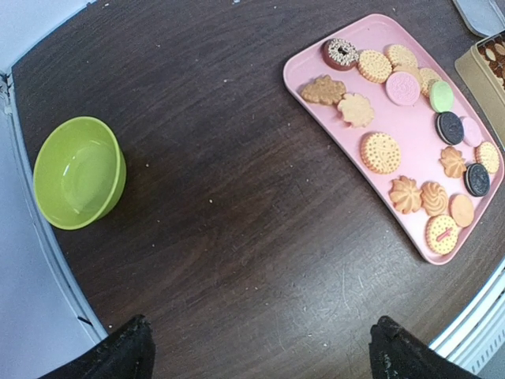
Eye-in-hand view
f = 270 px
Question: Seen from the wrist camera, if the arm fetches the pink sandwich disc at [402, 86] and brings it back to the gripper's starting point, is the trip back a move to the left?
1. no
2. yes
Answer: 2.

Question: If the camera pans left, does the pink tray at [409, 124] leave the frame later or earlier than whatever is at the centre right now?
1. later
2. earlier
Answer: 2.

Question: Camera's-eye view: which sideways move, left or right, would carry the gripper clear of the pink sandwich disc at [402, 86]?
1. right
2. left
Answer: 2.

